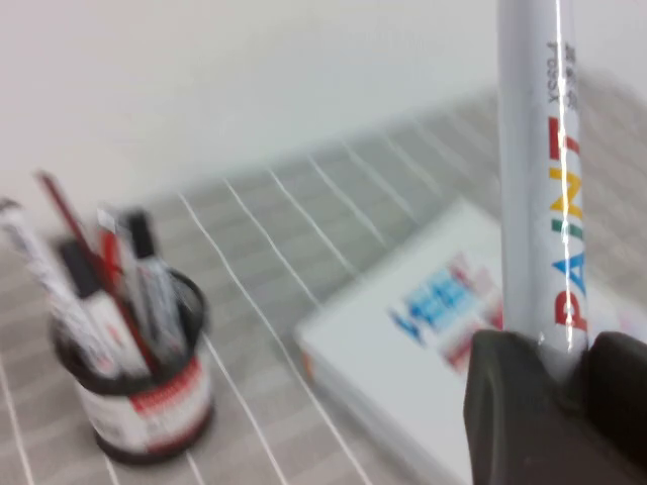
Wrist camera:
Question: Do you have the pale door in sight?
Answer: No

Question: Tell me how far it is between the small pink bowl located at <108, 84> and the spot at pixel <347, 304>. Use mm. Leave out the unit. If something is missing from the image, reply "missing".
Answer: missing

